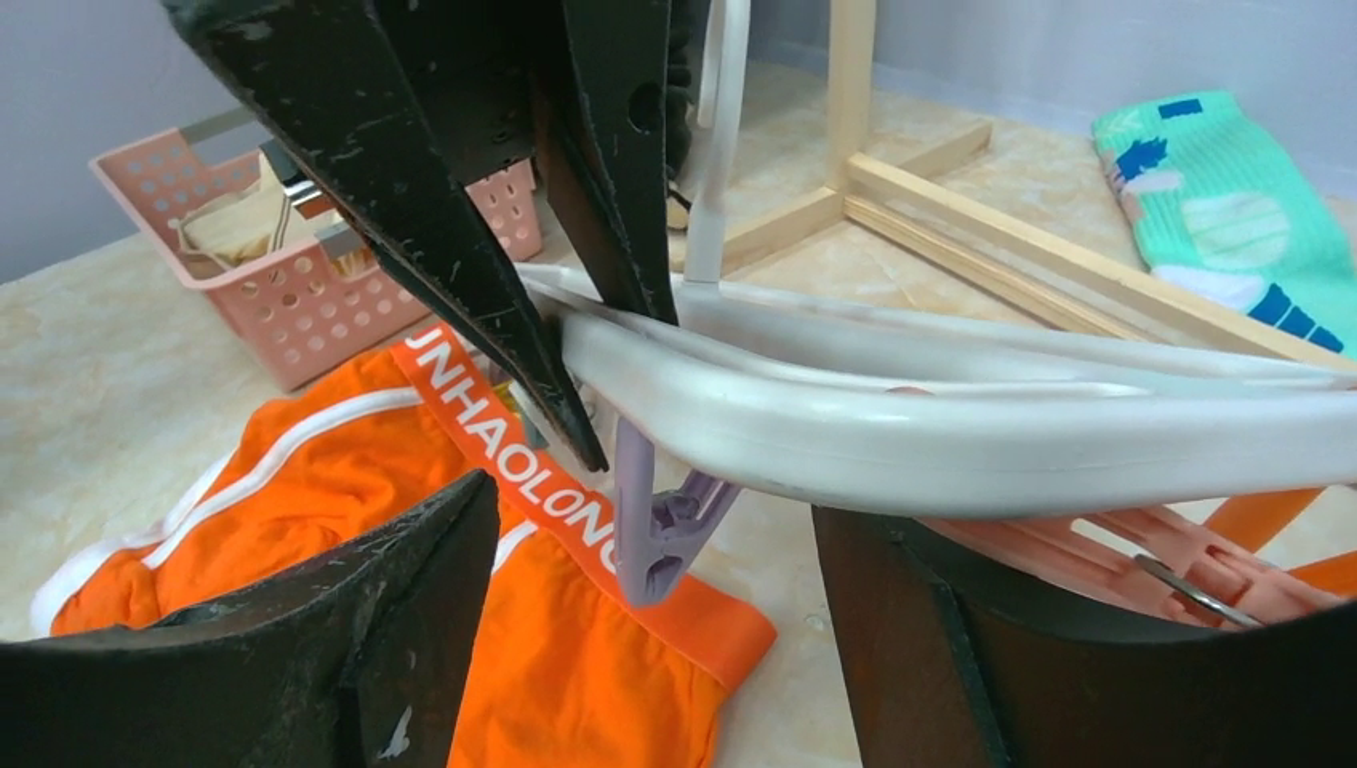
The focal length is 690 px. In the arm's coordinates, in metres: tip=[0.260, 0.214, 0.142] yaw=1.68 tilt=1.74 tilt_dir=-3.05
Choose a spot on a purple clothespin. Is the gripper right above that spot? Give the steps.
Purple clothespin: at (666, 520)
Going straight down, the gripper lands at: (666, 519)
Offset right in the picture ≈ 0.000 m
Offset up in the picture ≈ 0.000 m
Picture right, in the arm's axes = (cos(yaw), sin(yaw)) = (cos(1.68), sin(1.68)) = (-0.109, 0.994)
Picture up, in the arm's axes = (-sin(yaw), cos(yaw)) = (-0.994, -0.109)
Move = offset right · picture right + offset up · picture up = 0.000 · (-0.109, 0.994) + 0.000 · (-0.994, -0.109) = (0.000, 0.000) m
Goal = tip + move = (0.260, 0.214) + (0.000, 0.000) = (0.260, 0.214) m
Length of the move = √(0.000² + 0.000²) = 0.000 m
Lined up (within 0.02 m)? 0.000 < 0.02, so yes
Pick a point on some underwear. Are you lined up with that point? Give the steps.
Underwear: at (605, 679)
Going straight down, the gripper lands at: (666, 519)
Offset right in the picture ≈ -0.035 m
Offset up in the picture ≈ 0.021 m, ignoring height (the point only appears below the landing spot because of the viewpoint)
Picture right, in the arm's axes = (cos(yaw), sin(yaw)) = (cos(1.68), sin(1.68)) = (-0.109, 0.994)
Picture up, in the arm's axes = (-sin(yaw), cos(yaw)) = (-0.994, -0.109)
Move = offset right · picture right + offset up · picture up = -0.035 · (-0.109, 0.994) + 0.021 · (-0.994, -0.109) = (-0.017, -0.037) m
Goal = tip + move = (0.260, 0.214) + (-0.017, -0.037) = (0.243, 0.177) m
Length of the move = √((-0.017)² + (-0.037)²) = 0.041 m
Lined up (within 0.02 m)? 0.041 ≥ 0.02, so no
